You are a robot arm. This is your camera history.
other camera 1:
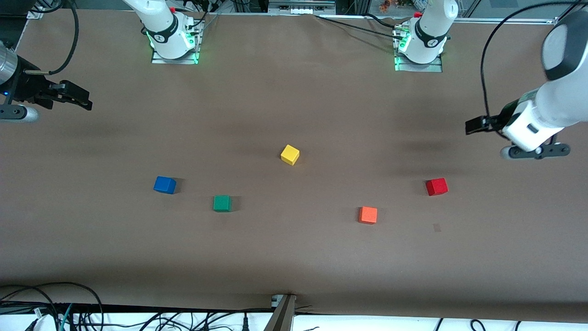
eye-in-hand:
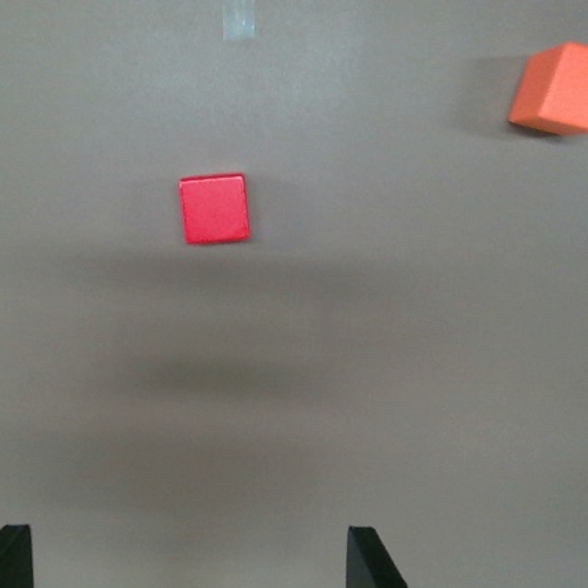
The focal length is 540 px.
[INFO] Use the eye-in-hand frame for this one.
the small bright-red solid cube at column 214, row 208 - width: 5.1 cm.
